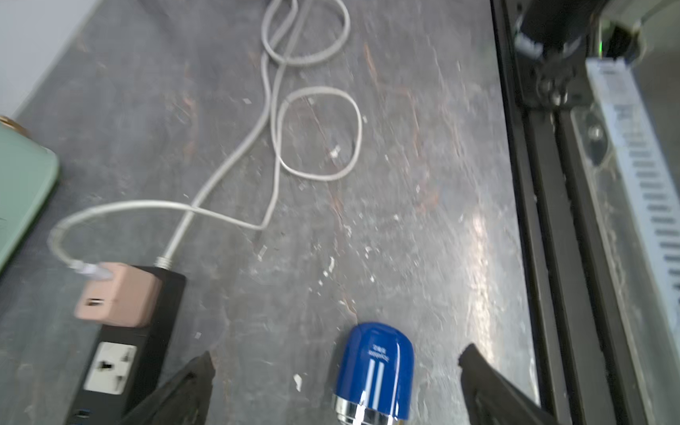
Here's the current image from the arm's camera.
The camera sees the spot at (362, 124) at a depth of 0.325 m.
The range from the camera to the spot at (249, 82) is 0.376 m.
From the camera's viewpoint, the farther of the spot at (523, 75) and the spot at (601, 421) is the spot at (523, 75).
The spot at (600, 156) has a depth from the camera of 0.271 m.
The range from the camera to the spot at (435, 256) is 0.254 m.
